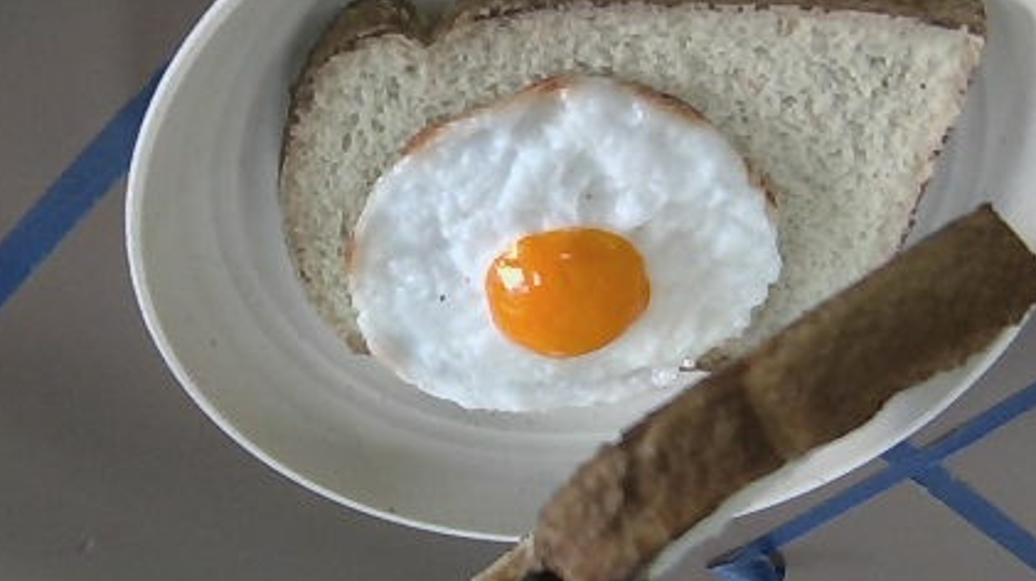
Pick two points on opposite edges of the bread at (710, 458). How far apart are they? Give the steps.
True span: about 1.4 cm
Endpoints: (670, 401), (736, 493)
Span in pixels = sqrt((736 - 670)^2 + (493 - 401)^2) = 113 px
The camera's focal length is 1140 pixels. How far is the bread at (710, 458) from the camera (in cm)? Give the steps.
Distance from the camera = focal length * true span / span in pixels = 1140 * 1.4 / 113 = 14.1 cm
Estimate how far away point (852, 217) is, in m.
0.245
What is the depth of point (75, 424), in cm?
30.5
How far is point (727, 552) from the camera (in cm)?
36.8
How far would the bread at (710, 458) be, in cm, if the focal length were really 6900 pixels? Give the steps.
Distance from the camera = focal length * true span / span in pixels = 6900 * 1.4 / 113 = 85.5 cm
